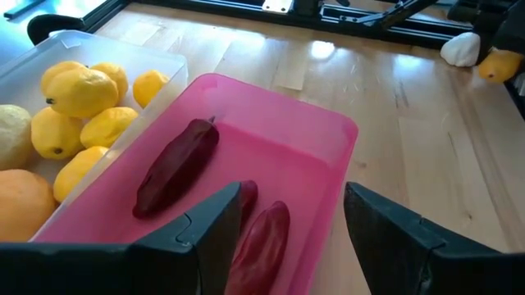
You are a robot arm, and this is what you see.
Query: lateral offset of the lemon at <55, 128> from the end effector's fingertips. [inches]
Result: Left: 9.0 inches.
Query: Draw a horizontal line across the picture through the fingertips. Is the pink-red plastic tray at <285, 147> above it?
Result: Yes.
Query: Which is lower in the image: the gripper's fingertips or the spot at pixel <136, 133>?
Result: The gripper's fingertips.
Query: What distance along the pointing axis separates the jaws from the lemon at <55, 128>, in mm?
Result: 167 millimeters.
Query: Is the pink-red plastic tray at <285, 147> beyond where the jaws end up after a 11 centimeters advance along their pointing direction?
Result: Yes.
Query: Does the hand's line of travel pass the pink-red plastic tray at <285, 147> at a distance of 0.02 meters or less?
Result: No.
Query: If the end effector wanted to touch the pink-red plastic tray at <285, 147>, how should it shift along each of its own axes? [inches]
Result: Right: 0.5 inches / down: 2.1 inches / forward: 8.3 inches.
